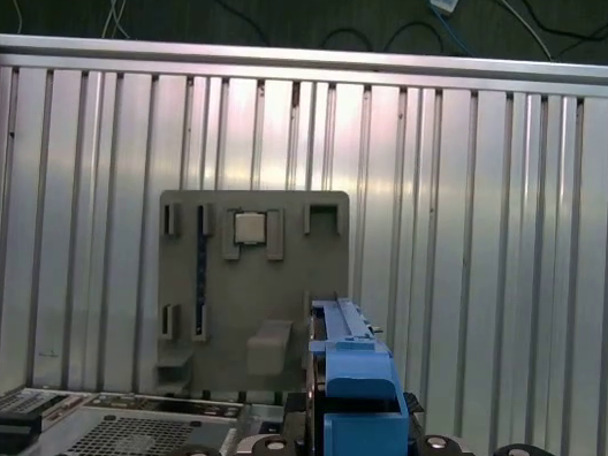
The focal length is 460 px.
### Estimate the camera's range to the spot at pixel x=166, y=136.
51.9 centimetres

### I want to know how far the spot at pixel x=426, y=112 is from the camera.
50.8 centimetres

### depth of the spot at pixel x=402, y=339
49.7 centimetres

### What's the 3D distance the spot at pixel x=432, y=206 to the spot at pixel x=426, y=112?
10.6 centimetres

